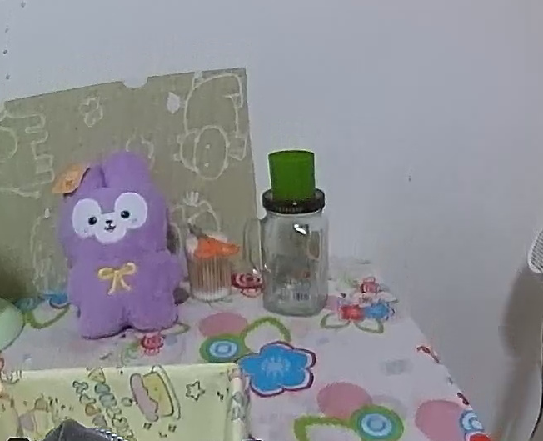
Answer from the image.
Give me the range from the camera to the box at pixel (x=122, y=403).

I'd estimate 35 cm.

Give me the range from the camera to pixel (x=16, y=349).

I'd estimate 55 cm.

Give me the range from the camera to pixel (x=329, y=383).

I'd estimate 49 cm.

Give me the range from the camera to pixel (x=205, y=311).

I'd estimate 63 cm.

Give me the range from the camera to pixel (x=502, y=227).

I'd estimate 79 cm.

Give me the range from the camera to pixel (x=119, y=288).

I'd estimate 56 cm.

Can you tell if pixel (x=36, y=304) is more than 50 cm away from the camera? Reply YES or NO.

YES

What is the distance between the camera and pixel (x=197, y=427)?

Around 36 cm.

